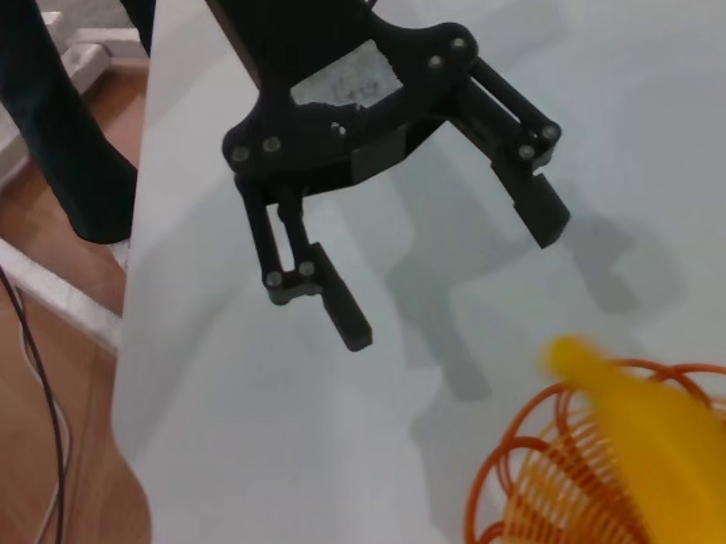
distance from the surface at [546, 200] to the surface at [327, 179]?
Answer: 71 millimetres
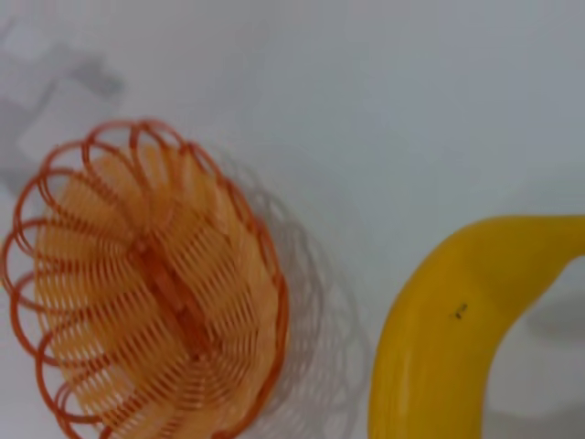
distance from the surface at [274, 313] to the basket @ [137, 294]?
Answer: 84 millimetres
